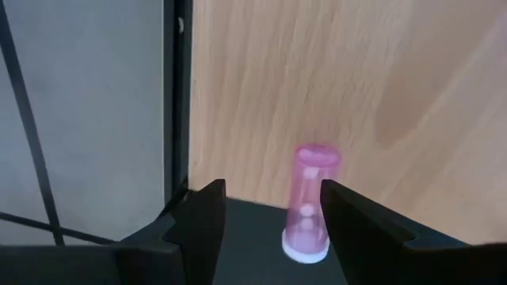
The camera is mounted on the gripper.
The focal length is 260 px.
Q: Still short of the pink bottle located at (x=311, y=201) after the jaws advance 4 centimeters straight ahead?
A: no
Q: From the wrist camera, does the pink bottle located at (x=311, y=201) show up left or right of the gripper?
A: right
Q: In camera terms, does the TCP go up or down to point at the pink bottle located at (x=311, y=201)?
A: down
